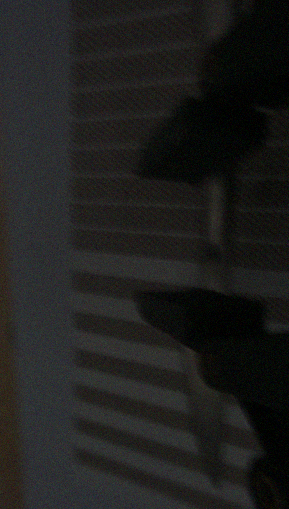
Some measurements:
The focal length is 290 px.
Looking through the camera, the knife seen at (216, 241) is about 5 inches away.
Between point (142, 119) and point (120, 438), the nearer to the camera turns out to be point (142, 119).
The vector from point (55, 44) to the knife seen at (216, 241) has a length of 5 inches.
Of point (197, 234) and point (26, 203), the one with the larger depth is point (26, 203).
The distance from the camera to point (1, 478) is 9 inches.
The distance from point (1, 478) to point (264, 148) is 12 inches.
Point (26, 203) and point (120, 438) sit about 6 inches from each other.
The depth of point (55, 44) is 5 inches.
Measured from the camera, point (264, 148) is 5 inches away.
